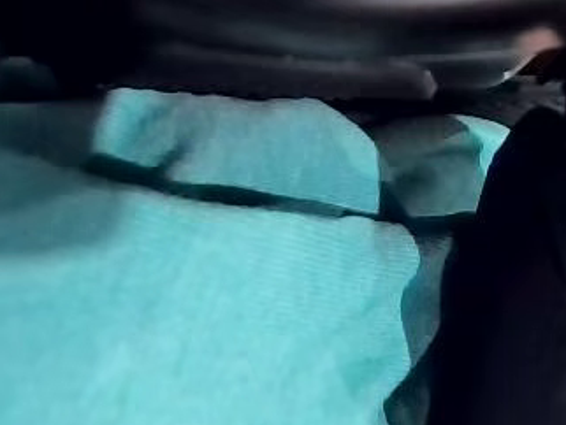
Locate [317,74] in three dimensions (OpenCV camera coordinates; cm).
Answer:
(0.3, -1.4, 5.2)

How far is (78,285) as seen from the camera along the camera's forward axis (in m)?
0.049

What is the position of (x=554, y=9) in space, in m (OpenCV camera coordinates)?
(0.023, -0.018, 0.042)

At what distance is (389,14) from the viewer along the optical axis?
4.3cm

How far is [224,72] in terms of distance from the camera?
0.176ft

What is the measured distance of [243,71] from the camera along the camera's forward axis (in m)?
0.052

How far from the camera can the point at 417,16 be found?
0.043m

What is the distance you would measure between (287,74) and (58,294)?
2.8cm

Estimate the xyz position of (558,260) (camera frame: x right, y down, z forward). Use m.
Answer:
(0.026, 0.005, 0.046)

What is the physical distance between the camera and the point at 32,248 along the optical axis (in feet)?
0.159

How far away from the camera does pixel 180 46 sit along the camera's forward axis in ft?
0.166

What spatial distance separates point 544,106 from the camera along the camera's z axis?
0.188ft

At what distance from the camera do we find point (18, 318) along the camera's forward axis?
0.049 meters

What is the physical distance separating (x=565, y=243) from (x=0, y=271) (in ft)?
0.160
